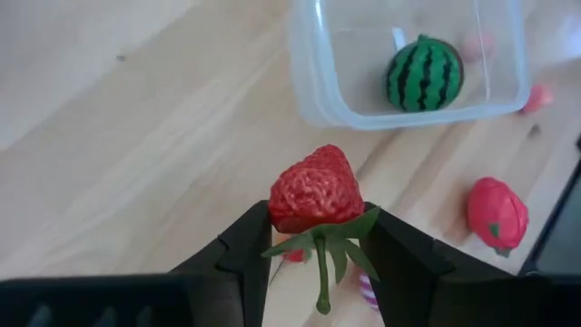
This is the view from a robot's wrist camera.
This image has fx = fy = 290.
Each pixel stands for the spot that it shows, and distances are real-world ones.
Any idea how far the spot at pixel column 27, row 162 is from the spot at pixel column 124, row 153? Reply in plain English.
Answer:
My estimate is 5.4 centimetres.
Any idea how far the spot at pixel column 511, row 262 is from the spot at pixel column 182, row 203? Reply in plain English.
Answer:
My estimate is 35.5 centimetres.
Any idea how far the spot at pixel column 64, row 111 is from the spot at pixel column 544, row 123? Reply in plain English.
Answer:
My estimate is 48.7 centimetres.
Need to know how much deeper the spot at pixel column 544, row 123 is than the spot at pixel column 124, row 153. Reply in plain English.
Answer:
By about 15.8 centimetres.
